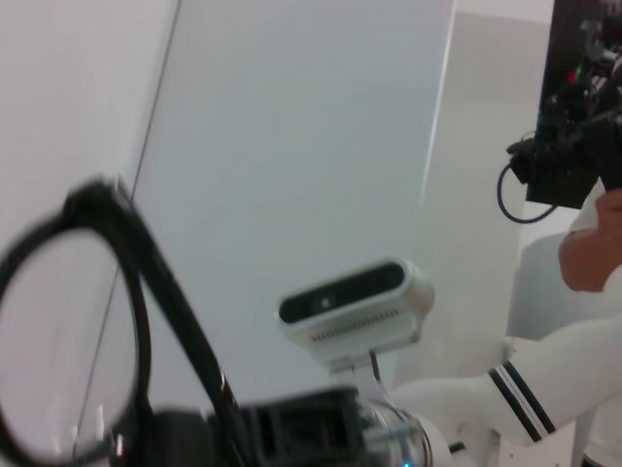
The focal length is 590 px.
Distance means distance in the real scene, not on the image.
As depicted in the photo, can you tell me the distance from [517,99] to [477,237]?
45.0 cm

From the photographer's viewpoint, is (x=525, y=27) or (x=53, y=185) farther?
(x=525, y=27)

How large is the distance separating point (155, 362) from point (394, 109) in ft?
1.51

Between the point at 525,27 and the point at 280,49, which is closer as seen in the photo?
the point at 280,49

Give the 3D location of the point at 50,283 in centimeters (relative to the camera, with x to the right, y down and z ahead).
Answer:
(-28.1, 5.2, 66.0)

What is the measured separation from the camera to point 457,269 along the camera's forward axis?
5.926 feet

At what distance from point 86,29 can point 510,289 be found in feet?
4.79

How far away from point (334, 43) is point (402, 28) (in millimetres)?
95

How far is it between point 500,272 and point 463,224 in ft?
0.60

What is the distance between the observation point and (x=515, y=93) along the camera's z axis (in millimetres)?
1855

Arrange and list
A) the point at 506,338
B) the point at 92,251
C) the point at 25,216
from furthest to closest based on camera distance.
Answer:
the point at 506,338 > the point at 92,251 > the point at 25,216

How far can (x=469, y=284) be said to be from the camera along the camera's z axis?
1.79m

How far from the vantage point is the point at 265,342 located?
0.77m

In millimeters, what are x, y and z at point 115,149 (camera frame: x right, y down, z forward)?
(-239, -110, 752)

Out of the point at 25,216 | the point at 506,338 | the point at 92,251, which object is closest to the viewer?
the point at 25,216

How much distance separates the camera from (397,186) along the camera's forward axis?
78.2 centimetres

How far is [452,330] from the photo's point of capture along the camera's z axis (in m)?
1.76

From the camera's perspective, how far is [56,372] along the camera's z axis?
2.315 ft

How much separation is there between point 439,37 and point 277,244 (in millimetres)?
360

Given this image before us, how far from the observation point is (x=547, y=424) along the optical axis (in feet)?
1.41

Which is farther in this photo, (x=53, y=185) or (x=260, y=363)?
(x=260, y=363)

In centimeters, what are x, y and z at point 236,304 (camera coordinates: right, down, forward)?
(-8.9, 8.9, 77.7)

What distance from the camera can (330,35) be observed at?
0.82 m
